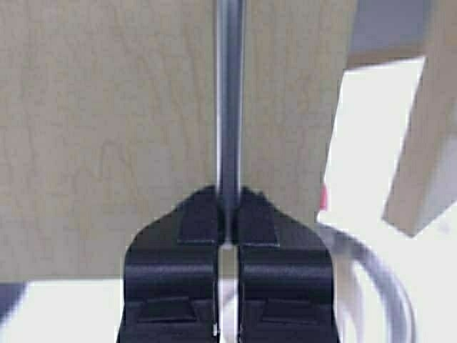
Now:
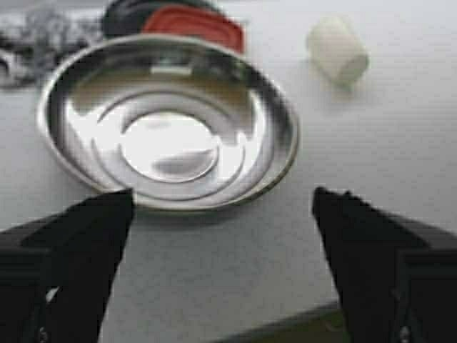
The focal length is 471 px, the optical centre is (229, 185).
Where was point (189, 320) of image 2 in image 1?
out of view
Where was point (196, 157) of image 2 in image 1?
out of view
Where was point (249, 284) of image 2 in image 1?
out of view
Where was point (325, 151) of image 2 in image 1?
out of view
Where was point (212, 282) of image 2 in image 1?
out of view
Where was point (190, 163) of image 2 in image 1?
out of view
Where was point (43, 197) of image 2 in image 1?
out of view
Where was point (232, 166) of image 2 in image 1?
out of view
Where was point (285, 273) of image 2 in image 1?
out of view
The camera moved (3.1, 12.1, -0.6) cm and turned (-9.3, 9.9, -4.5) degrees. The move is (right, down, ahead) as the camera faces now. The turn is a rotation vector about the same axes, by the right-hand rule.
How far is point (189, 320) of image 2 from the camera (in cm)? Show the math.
Match in image 1: out of view, so can't triangulate
Estimated depth ≈ 40.0 cm
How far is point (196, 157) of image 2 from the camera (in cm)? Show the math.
Match in image 1: out of view, so can't triangulate
Estimated depth ≈ 53.3 cm
